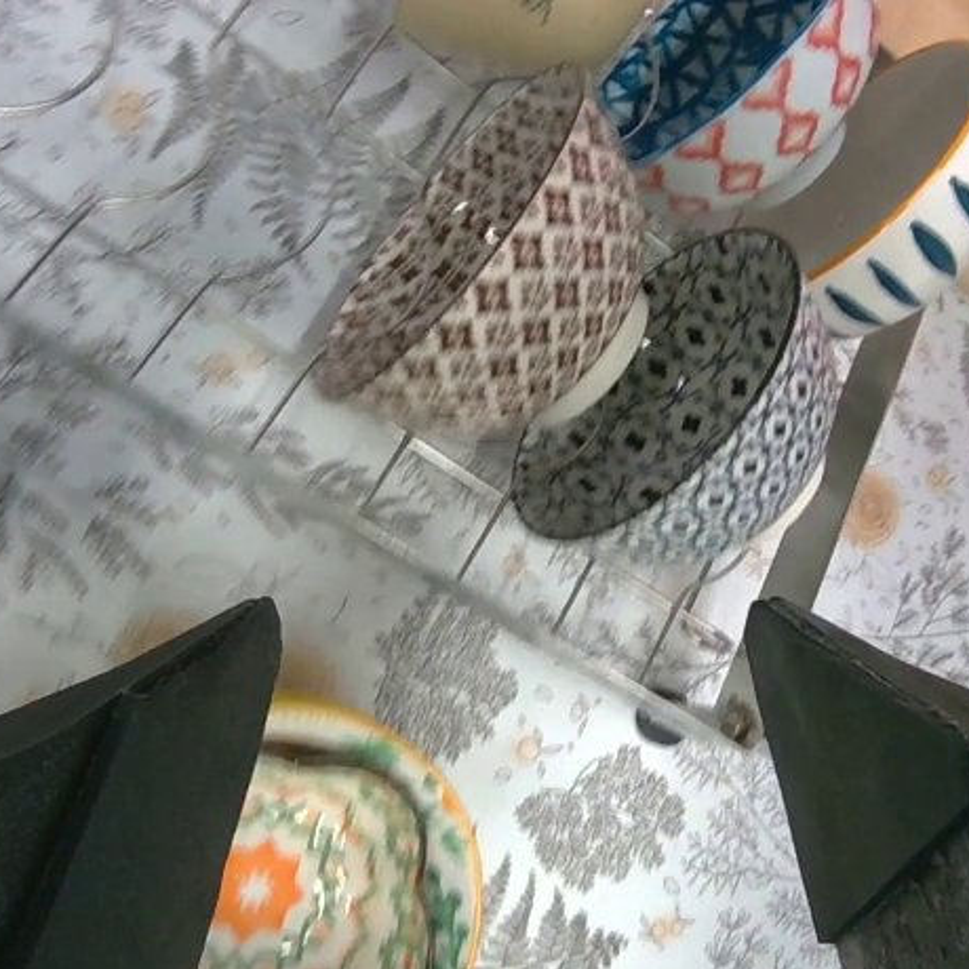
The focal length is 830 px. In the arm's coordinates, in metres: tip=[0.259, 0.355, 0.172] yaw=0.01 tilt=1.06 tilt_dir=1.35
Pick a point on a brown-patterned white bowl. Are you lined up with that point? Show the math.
Brown-patterned white bowl: at (483, 310)
Where the gripper would land if it went straight down: (354, 626)
Gap right in the image ≈ 0.004 m
Gap up in the image ≈ 0.070 m
Image right, in the arm's axes = (cos(yaw), sin(yaw)) = (cos(0.01), sin(0.01)) = (1.000, 0.010)
Image up, in the arm's axes = (-sin(yaw), cos(yaw)) = (-0.010, 1.000)
Move = gap right × image right + gap up × image up = 0.004 × (1.000, 0.010) + 0.070 × (-0.010, 1.000) = (0.003, 0.070) m
New position = tip + move = (0.259, 0.355) + (0.003, 0.070) = (0.262, 0.425) m
Length of the move = √(0.003² + 0.070²) = 0.070 m
Lined up (within 0.02 m)? 0.070 ≥ 0.02, so no
